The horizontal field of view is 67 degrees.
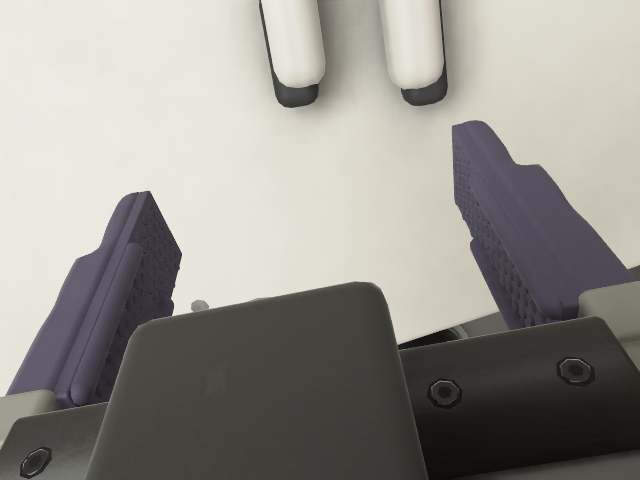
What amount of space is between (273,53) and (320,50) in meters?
0.034

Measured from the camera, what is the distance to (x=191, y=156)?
16.64 inches

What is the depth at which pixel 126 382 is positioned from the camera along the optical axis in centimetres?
5.2

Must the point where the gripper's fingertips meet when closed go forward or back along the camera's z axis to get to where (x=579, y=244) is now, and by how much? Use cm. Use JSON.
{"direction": "back", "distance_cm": 6.2}

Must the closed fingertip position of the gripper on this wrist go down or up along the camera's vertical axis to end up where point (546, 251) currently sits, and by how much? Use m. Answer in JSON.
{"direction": "down", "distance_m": 0.017}

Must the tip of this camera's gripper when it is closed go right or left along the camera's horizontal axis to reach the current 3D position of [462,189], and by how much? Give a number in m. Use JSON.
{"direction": "right", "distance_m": 0.048}

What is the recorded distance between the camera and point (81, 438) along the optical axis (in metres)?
0.074

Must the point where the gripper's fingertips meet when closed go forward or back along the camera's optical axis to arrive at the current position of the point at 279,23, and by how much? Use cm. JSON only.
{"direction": "forward", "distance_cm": 17.9}

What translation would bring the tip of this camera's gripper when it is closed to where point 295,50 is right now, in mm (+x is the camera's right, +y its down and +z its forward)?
(-13, -119, 185)

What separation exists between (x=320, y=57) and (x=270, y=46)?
1.46 inches

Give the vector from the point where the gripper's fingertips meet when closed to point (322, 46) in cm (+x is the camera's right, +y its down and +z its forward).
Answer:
(0.6, -12.7, 19.7)

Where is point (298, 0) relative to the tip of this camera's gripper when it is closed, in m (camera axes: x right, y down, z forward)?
(-0.010, -0.149, 0.174)

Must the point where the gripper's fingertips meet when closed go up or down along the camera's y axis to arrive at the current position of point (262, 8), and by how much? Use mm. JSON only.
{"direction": "up", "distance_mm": 150}

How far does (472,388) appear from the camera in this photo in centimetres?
6.7

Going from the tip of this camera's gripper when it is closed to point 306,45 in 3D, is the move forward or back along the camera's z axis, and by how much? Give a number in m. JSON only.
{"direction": "forward", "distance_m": 0.185}

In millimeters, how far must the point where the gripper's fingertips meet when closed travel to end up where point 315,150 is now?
271

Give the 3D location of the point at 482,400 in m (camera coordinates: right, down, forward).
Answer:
(0.022, 0.022, 0.065)

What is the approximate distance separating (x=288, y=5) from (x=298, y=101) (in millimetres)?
66

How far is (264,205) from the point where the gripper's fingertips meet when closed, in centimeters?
28.6

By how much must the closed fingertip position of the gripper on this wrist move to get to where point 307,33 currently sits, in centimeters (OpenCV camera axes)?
(-0.4, -13.0, 18.2)
